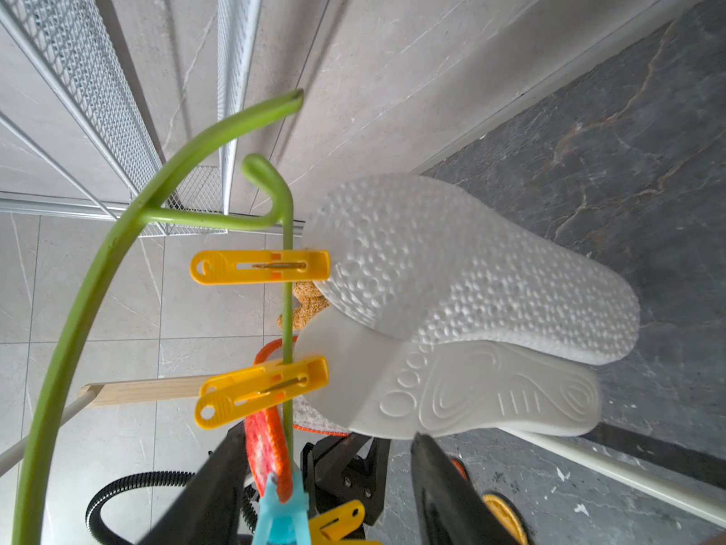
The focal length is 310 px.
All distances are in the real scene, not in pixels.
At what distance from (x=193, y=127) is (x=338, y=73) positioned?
8.55 inches

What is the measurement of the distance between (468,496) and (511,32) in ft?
1.06

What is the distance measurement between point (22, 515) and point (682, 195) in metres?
0.37

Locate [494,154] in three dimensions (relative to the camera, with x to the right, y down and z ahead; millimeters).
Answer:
(148, -126, 367)

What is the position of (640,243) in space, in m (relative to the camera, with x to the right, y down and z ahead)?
(0.204, -0.020, 0.250)

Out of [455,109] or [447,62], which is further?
[455,109]

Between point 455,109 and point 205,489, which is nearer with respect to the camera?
point 205,489

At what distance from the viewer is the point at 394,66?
301mm

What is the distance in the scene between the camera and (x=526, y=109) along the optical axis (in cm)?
33.5

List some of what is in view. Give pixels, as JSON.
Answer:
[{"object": "yellow clips", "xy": [258, 267]}, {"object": "dimpled white insole", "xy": [478, 273]}, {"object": "embossed white insole", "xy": [454, 391]}, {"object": "teal clip", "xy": [280, 513]}]

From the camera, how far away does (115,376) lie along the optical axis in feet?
2.14

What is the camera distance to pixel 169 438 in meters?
0.69

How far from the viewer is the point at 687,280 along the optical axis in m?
0.23

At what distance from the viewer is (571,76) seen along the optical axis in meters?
0.29

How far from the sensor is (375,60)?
29.2 centimetres

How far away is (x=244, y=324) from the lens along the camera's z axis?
2.568ft

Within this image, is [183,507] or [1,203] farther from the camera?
[1,203]

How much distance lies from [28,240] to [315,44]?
0.78m
